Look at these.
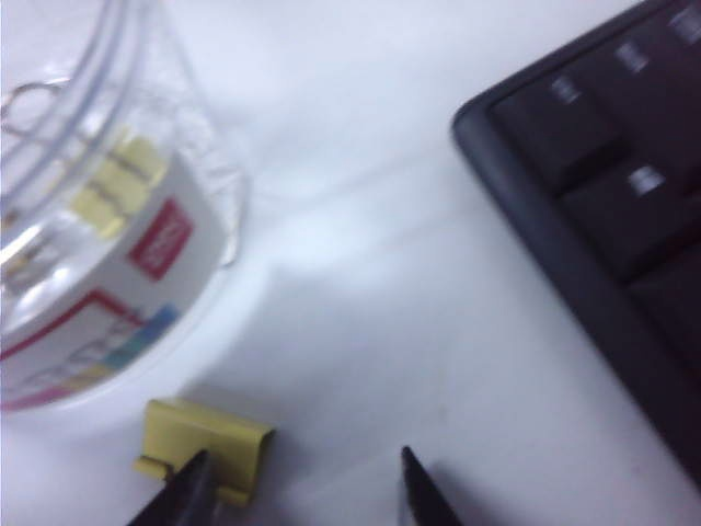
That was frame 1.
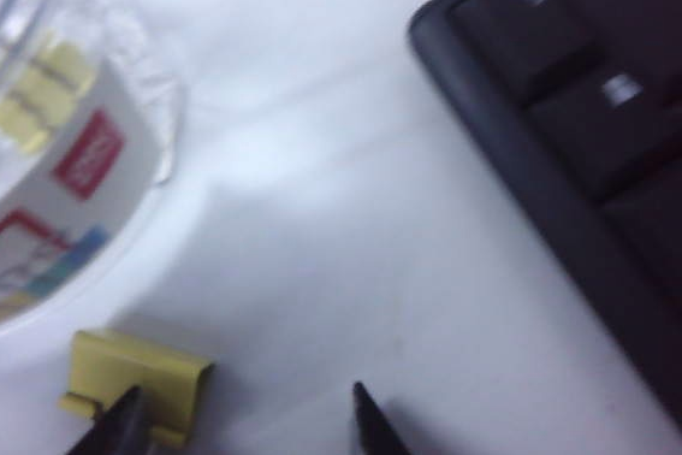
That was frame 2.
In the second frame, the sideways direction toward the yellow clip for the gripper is left.
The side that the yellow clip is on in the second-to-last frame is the left.
